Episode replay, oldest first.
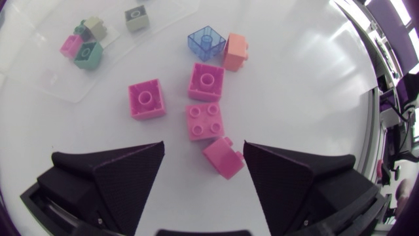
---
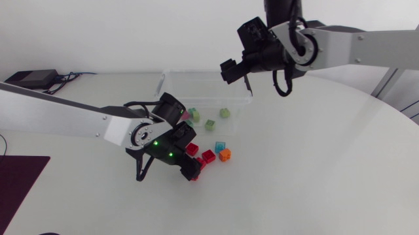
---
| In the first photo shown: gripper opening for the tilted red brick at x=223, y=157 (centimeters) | 2.1 |
